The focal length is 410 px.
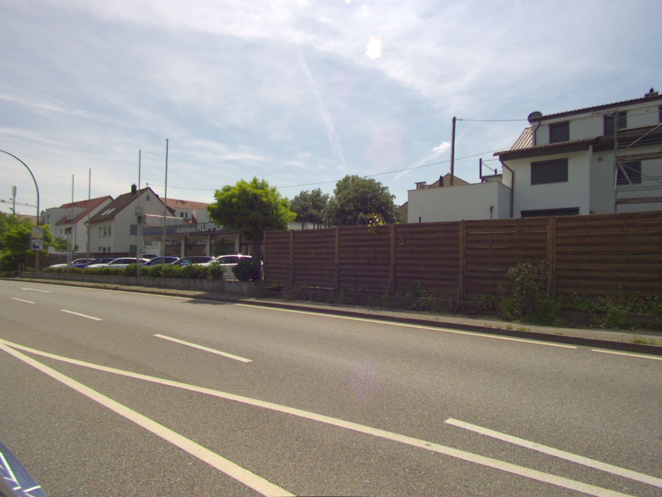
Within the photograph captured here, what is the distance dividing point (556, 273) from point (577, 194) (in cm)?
1471

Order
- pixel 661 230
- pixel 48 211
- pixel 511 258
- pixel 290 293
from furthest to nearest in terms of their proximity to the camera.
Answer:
1. pixel 48 211
2. pixel 290 293
3. pixel 511 258
4. pixel 661 230

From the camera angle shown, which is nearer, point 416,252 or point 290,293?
point 416,252

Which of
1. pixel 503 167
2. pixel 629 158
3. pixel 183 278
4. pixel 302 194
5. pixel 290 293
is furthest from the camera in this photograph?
pixel 302 194

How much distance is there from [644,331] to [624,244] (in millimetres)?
1616

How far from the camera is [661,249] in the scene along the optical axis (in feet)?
24.3

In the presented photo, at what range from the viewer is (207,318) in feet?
32.4

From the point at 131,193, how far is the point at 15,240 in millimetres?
27887

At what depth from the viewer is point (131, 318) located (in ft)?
33.2

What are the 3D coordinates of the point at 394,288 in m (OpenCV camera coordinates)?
(1.65, 1.00, 10.79)

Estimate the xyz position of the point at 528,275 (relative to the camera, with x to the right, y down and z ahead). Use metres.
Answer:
(4.02, 0.52, 8.45)

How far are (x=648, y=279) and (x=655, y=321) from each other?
761 millimetres

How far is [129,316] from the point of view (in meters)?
10.6

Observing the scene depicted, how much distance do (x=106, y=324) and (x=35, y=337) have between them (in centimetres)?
163

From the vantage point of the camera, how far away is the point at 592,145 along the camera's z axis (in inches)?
840

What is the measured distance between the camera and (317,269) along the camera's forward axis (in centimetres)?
1257

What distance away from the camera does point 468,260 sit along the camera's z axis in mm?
9564

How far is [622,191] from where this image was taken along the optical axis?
21.2 m

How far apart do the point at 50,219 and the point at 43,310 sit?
79907mm

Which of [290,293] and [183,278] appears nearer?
[290,293]

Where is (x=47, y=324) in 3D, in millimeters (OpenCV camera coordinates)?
(-6467, 1684, 9341)

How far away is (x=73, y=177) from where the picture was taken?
1150 inches

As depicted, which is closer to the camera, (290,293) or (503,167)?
(290,293)
